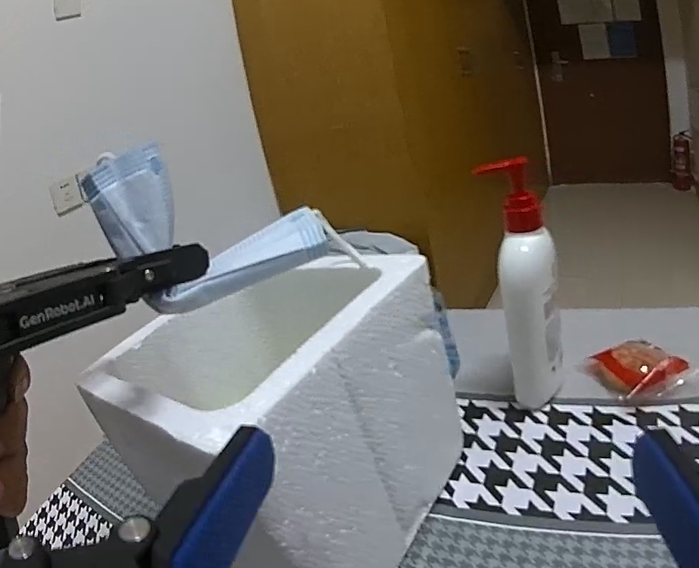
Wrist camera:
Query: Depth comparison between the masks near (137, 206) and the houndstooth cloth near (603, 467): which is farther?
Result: The houndstooth cloth
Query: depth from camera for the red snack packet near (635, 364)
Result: Roughly 12.7 in
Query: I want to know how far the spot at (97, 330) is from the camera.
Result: Roughly 44.9 in
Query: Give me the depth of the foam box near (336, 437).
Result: Roughly 8.2 in
